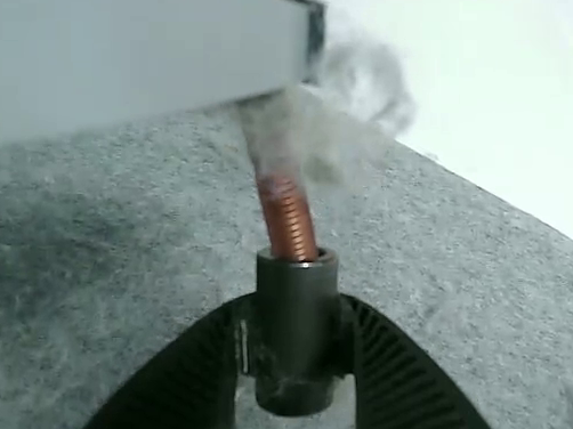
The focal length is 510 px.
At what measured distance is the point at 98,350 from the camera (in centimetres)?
23.4

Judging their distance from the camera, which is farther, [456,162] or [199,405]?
[456,162]

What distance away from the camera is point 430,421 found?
8.5 centimetres

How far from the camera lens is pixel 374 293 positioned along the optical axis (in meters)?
0.308

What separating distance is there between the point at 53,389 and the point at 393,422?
17.4cm

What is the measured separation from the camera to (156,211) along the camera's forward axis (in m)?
0.320

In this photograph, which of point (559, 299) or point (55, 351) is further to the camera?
point (559, 299)

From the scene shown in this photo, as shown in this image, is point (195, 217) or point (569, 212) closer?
point (195, 217)

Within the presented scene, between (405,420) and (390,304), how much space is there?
0.734 feet

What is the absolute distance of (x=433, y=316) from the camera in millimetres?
305

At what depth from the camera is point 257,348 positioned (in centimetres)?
11.6

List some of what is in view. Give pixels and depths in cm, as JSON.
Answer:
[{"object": "black sleeve", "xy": [296, 324], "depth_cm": 11.2}]

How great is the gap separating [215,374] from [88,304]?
0.174m

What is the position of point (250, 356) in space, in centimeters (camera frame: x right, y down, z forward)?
(-0.8, 3.2, 11.6)

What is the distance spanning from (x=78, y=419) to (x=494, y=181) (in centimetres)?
37.8

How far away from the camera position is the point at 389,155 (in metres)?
0.468

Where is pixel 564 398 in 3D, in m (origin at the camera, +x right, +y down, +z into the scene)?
(0.153, 0.102, 0.277)

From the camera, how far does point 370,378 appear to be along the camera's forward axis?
9.7cm
